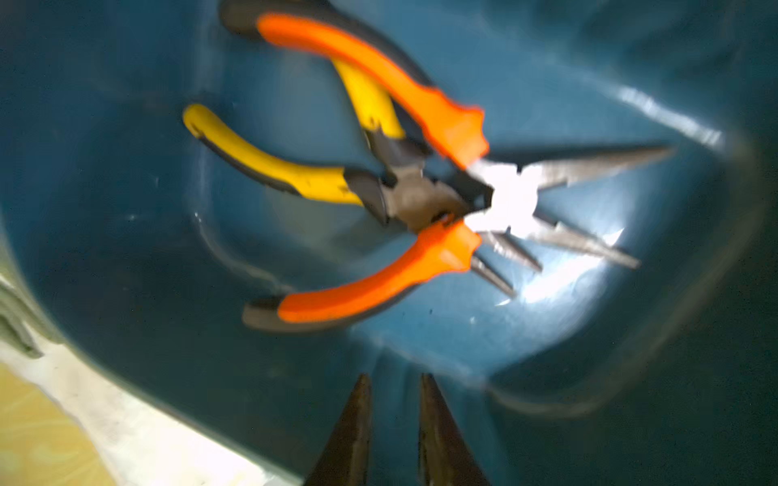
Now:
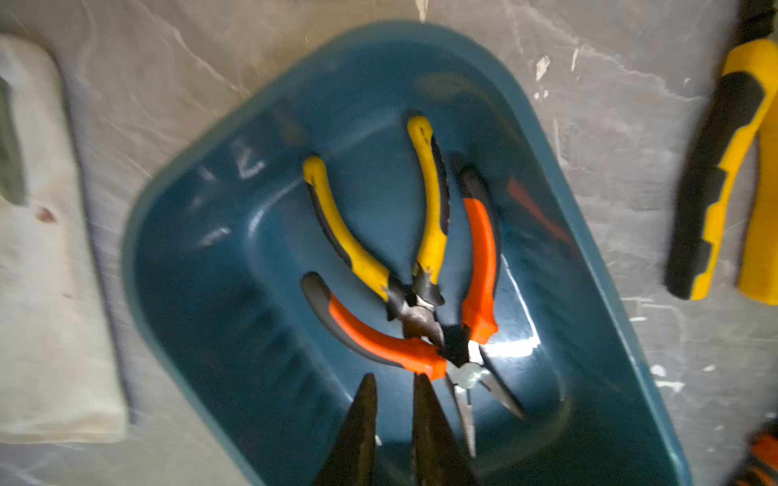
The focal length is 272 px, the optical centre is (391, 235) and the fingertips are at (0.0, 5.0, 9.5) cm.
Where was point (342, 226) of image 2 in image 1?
[262, 156]
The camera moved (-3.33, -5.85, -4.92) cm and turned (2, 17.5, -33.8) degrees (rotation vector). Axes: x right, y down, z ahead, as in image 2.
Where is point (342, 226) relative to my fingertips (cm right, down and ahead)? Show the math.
Same point in image 1: (262, 156)
Lens distortion: small
Corrected for the turn = (262, 156) rotated by (-2, -17.5, 33.8) degrees = (230, 58)
Disparity in y = 58 - 226 = -168 px
Pixels from centre = 58 - 235 = -177 px
Depth = (focal length × move down - pixels from centre × move ahead) / disparity = (272 × (-5.85) - (-177) × (-4.92)) / (-168) = (-1591.2 - 870.84) / (-168) = -2462.04 / (-168) = 14.7 cm
Right of the camera = (x - centre x) × depth / focal length = (342 - 391) × 14.7 / 272 = -2.6 cm
Down from the camera = (y - centre y) × depth / focal length = (226 - 235) × 14.7 / 272 = -0.5 cm
From the fingertips = (right, down, depth) - fingertips = (-2.6, -0.5, 14.7) - (0.0, 5.0, 9.5) = (-2.6, -5.5, 5.2) cm
Between the fingers? no
